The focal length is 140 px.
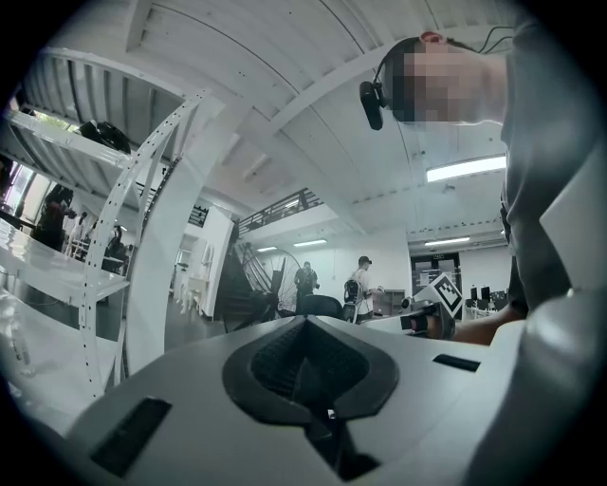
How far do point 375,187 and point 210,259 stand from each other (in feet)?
11.617

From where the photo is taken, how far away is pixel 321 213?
310.2cm

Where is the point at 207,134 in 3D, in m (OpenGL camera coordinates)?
(-0.718, 0.834, -0.813)

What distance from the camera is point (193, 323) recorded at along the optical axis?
214.1 centimetres

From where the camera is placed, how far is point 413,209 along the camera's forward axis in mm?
2399

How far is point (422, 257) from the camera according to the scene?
390.1 cm

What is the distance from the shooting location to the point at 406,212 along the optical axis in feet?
8.296

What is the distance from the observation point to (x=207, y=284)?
2.573 metres

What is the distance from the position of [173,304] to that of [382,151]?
4.766 meters

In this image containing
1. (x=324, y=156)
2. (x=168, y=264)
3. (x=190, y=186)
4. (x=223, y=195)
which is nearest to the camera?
(x=168, y=264)

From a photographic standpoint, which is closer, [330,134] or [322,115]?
[322,115]

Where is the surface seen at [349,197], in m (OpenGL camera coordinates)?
(0.872, 0.848, -2.496)

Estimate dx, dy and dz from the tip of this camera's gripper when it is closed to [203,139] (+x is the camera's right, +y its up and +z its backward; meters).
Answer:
(-0.734, 0.829, -0.685)

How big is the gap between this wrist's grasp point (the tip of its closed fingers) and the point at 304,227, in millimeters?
3278

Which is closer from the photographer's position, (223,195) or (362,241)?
(362,241)

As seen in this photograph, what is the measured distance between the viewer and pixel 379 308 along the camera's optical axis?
265.3 cm

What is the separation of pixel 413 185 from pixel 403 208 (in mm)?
653

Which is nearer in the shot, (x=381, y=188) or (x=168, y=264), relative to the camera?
(x=168, y=264)

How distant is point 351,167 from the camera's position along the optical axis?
185.0 centimetres

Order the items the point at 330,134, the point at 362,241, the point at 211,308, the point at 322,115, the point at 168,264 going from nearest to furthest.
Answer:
the point at 168,264 → the point at 322,115 → the point at 330,134 → the point at 211,308 → the point at 362,241

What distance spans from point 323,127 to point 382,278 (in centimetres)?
298.2

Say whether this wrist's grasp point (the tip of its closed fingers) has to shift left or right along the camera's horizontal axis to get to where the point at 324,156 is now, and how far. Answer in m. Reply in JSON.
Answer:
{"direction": "right", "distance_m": 0.299}

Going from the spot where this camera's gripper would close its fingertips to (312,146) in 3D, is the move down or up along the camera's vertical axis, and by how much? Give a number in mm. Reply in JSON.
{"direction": "up", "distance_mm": 1298}

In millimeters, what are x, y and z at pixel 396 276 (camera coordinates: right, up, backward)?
(2026, -699, -2704)

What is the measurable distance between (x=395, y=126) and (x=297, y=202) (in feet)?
10.812

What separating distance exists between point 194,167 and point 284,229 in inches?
117.31

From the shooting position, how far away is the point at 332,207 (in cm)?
246.9
